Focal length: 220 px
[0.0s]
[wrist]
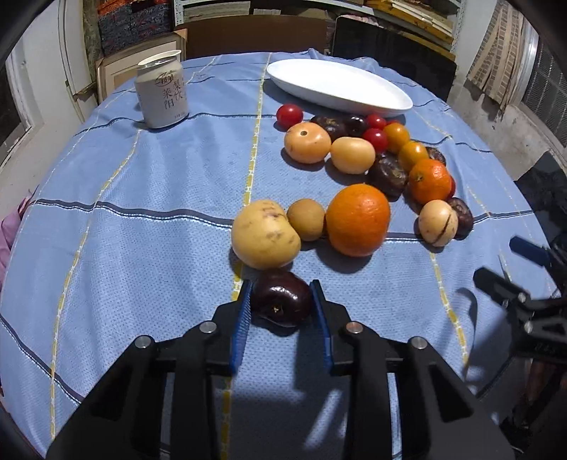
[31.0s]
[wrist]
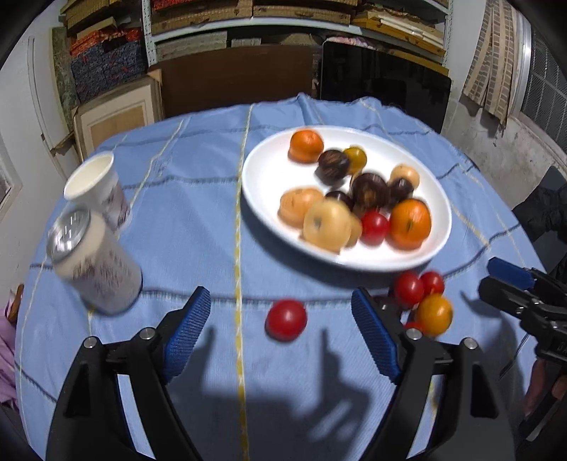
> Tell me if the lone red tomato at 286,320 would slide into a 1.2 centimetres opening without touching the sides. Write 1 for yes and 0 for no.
0
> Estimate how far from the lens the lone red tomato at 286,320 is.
about 14.1 centimetres
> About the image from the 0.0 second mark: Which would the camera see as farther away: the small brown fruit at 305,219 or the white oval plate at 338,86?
the white oval plate
